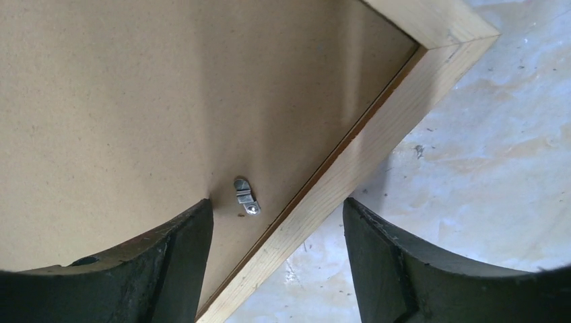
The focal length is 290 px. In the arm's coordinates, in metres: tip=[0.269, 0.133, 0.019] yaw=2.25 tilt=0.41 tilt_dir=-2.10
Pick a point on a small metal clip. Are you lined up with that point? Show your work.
Small metal clip: pixel (246, 200)
Spot straight below the gripper: (279, 199)
Offset right in the picture ≈ -0.017 m
Offset up in the picture ≈ -0.002 m
Picture right, in the arm's axes = (cos(yaw), sin(yaw)) = (cos(2.25), sin(2.25)) = (-0.628, 0.778)
Picture up, in the arm's axes = (-sin(yaw), cos(yaw)) = (-0.778, -0.628)
Move = offset right * picture right + offset up * picture up = -0.017 * (-0.628, 0.778) + (-0.002) * (-0.778, -0.628) = (0.012, -0.012) m
Goal = tip + move = (0.269, 0.133) + (0.012, -0.012) = (0.281, 0.121) m
Length of the move = sqrt(0.012^2 + (-0.012)^2) = 0.017 m
Lined up (within 0.02 m)? 0.017 < 0.02, so yes
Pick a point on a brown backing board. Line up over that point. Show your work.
Brown backing board: pixel (169, 97)
Spot straight below the gripper: (279, 199)
Offset right in the picture ≈ -0.050 m
Offset up in the picture ≈ 0.052 m
Picture right, in the arm's axes = (cos(yaw), sin(yaw)) = (cos(2.25), sin(2.25)) = (-0.628, 0.778)
Picture up, in the arm's axes = (-sin(yaw), cos(yaw)) = (-0.778, -0.628)
Move = offset right * picture right + offset up * picture up = -0.050 * (-0.628, 0.778) + 0.052 * (-0.778, -0.628) = (-0.009, -0.072) m
Goal = tip + move = (0.269, 0.133) + (-0.009, -0.072) = (0.260, 0.061) m
Length of the move = sqrt((-0.009)^2 + (-0.072)^2) = 0.073 m
Lined up to begin with (within 0.02 m)? 0.073 >= 0.02, so no
